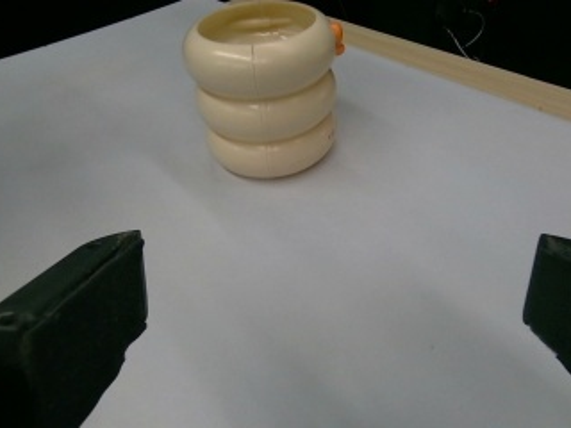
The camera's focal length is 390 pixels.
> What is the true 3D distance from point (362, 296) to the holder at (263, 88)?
About 13.6 cm
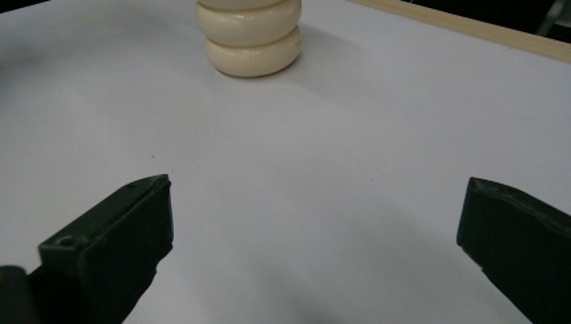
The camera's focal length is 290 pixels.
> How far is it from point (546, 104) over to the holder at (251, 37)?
About 25.5 cm
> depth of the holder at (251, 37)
About 25.8 cm
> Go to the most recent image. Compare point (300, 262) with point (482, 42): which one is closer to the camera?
Point (300, 262)
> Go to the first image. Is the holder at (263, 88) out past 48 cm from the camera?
No
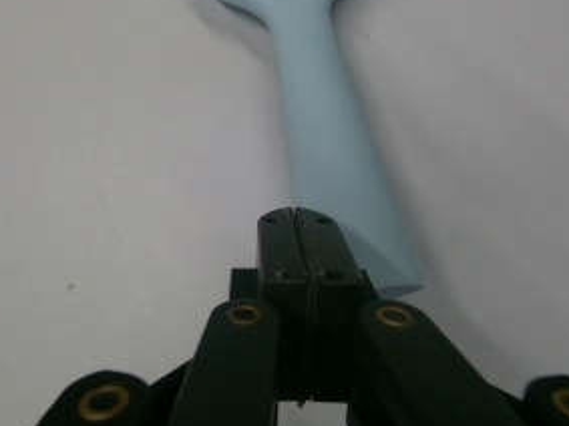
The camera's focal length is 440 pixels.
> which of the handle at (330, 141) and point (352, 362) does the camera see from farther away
The handle at (330, 141)
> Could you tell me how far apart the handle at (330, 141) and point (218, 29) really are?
About 7.0 cm
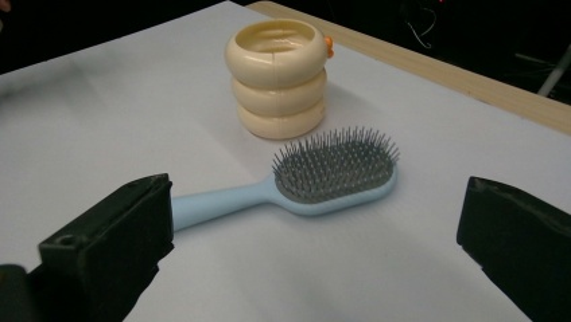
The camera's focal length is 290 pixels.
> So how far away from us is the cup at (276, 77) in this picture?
About 26.2 cm
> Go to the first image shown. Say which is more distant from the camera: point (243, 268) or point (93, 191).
Point (93, 191)
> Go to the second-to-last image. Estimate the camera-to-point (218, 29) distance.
About 16.5 cm
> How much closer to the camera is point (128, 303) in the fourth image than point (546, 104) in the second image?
17.3 cm
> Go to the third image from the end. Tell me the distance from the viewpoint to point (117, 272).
About 6.4 cm
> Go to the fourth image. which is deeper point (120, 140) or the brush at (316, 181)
Point (120, 140)
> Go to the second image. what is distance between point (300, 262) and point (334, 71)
About 19.8 cm
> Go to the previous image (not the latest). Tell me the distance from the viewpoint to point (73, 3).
About 17.3 cm
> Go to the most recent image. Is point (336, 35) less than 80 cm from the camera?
Yes
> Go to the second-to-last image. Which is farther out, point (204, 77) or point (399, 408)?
Point (204, 77)
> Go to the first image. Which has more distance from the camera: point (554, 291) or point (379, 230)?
Point (379, 230)
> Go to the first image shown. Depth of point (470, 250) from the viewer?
About 23.0 cm
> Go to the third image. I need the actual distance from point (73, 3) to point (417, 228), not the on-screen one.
About 16.1 cm
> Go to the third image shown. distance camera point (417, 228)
About 13.6 cm
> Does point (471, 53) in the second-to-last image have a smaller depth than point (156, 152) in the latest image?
Yes
